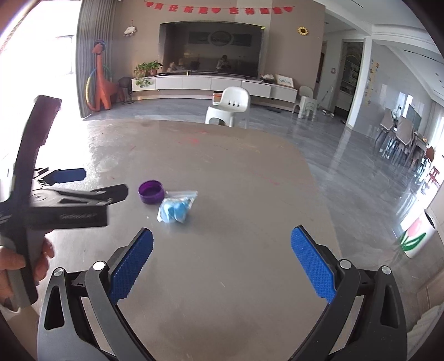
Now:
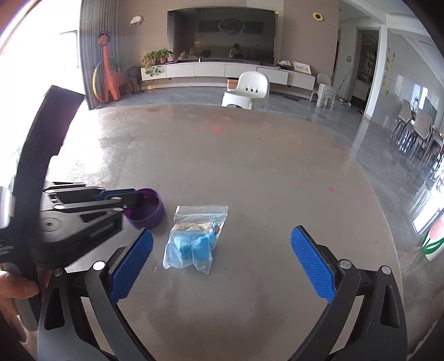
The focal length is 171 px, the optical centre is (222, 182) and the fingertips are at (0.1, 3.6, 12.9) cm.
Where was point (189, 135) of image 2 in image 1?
[175, 146]
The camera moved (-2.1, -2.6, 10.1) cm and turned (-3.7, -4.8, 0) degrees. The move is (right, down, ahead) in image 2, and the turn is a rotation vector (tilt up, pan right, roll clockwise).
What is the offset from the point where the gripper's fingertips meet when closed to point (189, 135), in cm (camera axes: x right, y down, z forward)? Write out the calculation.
Match in image 1: (175, 146)
Lens distortion: small
Corrected for the turn = (175, 146) rotated by (3.7, 4.8, 0) degrees = (189, 135)
Shift in x = 189 - 189 = 0 px, too small to triangulate
Depth by eye ≈ 34.3 cm
Right of the camera ≈ -6.7 cm
Down from the camera ≈ -9.9 cm
From the fingertips = (right, down, depth) - fingertips = (-6.7, -9.9, 34.3) - (0.1, 3.6, 12.9) = (-6.8, -13.5, 21.4) cm
Between the fingers? no
